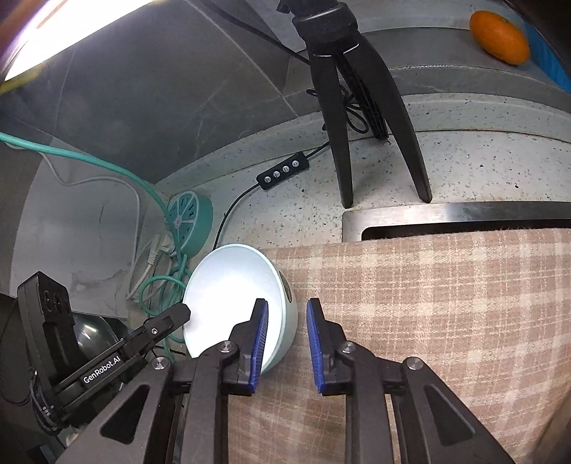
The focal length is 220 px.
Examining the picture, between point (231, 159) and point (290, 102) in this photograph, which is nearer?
point (290, 102)

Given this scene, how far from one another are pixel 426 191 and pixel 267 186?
192 millimetres

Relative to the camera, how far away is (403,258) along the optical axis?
15.7 cm

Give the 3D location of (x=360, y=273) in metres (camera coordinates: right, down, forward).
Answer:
(0.059, 0.020, 0.171)

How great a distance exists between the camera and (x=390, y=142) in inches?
8.47

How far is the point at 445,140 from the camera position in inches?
7.06

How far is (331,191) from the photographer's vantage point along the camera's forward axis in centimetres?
24.0

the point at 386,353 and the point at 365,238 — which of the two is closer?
the point at 386,353

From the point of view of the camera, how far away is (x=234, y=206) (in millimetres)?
314

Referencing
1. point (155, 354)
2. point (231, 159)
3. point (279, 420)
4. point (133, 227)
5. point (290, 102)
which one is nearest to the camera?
point (279, 420)

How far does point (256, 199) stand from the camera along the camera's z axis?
11.56 inches

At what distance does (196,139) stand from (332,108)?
0.236 meters

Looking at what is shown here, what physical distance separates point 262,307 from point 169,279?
0.221 metres

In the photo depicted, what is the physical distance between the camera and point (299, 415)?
0.159 m

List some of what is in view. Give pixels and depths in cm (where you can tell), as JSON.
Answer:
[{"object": "orange", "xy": [500, 38]}, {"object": "black tripod", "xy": [364, 104], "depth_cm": 15.1}]

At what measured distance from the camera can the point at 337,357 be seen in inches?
3.00

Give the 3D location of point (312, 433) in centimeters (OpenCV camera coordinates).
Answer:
(2.3, 16.9, 14.7)

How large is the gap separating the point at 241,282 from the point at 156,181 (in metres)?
0.361
